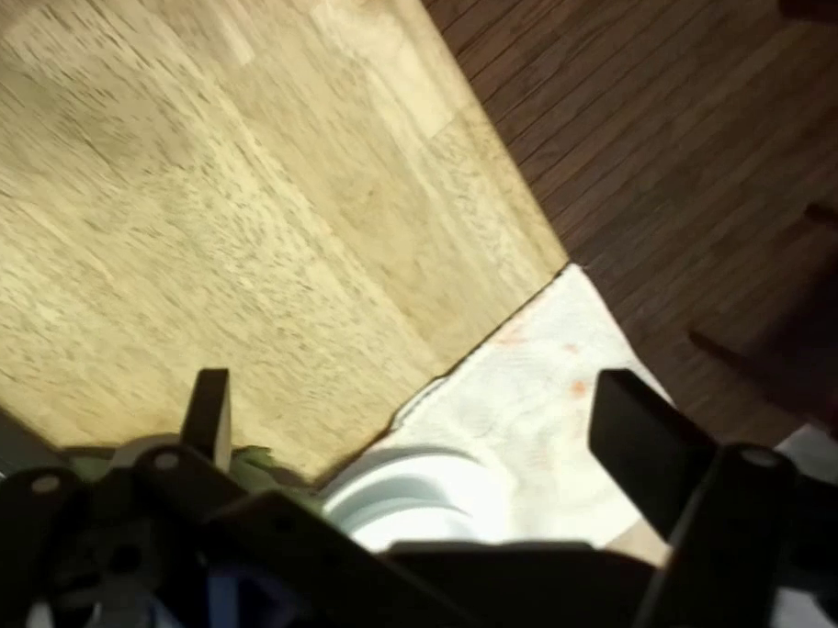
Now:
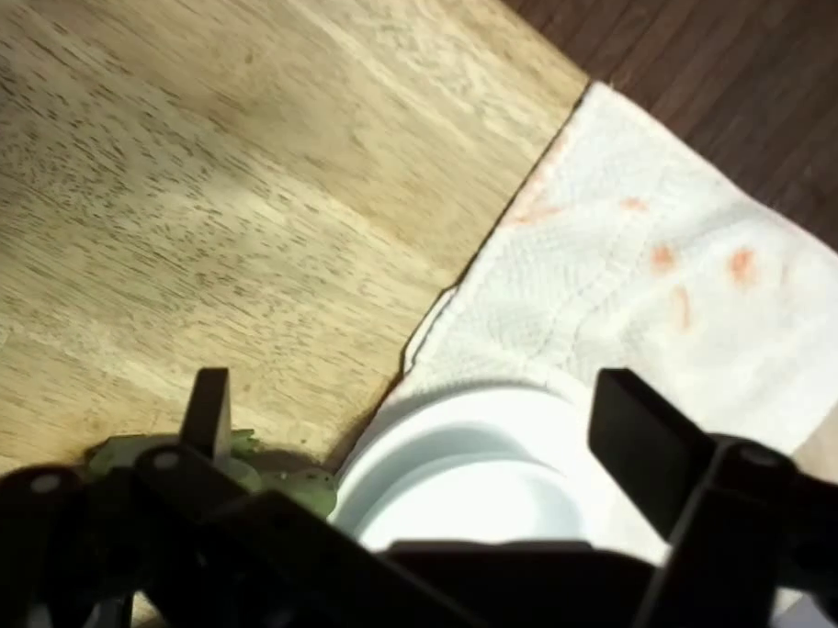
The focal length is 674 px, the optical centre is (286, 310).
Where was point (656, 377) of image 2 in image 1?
[548, 468]
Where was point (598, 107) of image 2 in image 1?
[569, 280]
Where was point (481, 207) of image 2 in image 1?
[478, 327]
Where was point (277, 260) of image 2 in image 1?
[336, 331]
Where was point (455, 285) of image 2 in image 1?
[444, 376]
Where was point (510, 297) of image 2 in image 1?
[477, 392]
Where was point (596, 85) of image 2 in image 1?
[572, 265]
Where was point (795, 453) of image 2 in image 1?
[615, 539]
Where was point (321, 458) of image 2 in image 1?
[310, 480]
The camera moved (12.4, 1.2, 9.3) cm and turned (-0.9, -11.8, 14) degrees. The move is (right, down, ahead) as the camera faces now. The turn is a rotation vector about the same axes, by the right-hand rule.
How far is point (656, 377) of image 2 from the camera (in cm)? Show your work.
Match in image 1: (548, 468)
Lens distortion: small
With the camera's turn undone = (548, 468) rotated by (0.9, 11.8, -14) degrees = (756, 381)
Parallax in x = 756 - 656 = 100 px
Pixels from centre = 756 - 286 = 470 px
Depth = (focal length · move right - pixels from centre · move ahead) / parallax = (674 · 12.4 - 470 · 9.3) / 100 = (8357.6 - 4371) / 100 = 3986.6 / 100 = 39.9 cm
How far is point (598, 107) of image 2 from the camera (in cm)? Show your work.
Match in image 1: (569, 280)
Lens distortion: small
With the camera's turn undone = (569, 280) rotated by (0.9, 11.8, -14) degrees = (730, 171)
Parallax in x = 730 - 598 = 132 px
Pixels from centre = 730 - 286 = 444 px
Depth = (focal length · move right - pixels from centre · move ahead) / parallax = (674 · 12.4 - 444 · 9.3) / 132 = (8357.6 - 4129.2) / 132 = 4228.4 / 132 = 32.0 cm
